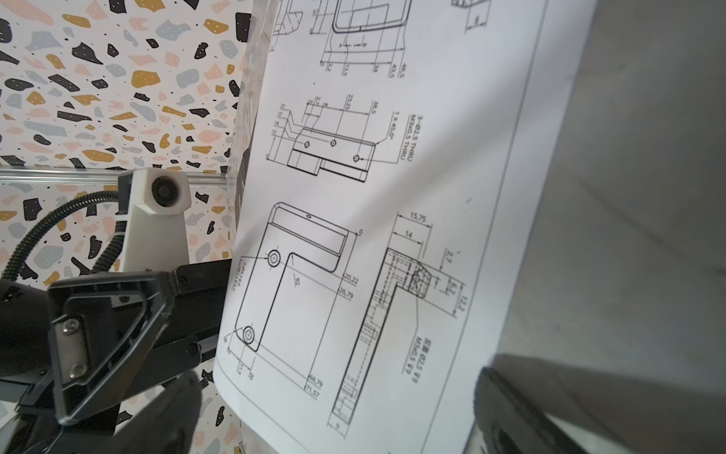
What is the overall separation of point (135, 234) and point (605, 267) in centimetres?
25.0

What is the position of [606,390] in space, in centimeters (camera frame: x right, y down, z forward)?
(5.6, 3.5, 7.2)

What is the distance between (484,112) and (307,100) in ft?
0.335

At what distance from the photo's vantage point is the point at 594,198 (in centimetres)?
7.2

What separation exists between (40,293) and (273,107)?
0.690 ft

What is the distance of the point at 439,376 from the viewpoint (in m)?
0.111

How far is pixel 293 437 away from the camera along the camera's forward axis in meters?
0.149

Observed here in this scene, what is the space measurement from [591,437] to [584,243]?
0.044 metres

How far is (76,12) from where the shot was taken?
1.353ft

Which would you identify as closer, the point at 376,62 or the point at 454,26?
the point at 454,26

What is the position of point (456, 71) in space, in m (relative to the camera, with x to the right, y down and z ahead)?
(0.032, -0.051, 0.103)

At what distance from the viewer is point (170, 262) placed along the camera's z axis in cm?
21.3

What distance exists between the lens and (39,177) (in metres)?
0.687

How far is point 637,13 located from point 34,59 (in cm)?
78.8

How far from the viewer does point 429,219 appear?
113 mm

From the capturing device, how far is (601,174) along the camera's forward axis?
7.1cm

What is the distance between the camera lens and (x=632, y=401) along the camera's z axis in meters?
0.068

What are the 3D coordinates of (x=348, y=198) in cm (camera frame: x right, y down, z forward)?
(-0.8, -1.3, 13.9)

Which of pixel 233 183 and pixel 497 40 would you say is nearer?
pixel 497 40

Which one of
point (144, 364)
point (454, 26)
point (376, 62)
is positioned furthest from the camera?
point (144, 364)

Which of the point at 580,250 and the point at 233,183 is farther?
the point at 233,183

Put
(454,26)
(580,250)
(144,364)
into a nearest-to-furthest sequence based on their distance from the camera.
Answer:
(580,250)
(454,26)
(144,364)

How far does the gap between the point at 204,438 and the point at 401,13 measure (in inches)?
37.63
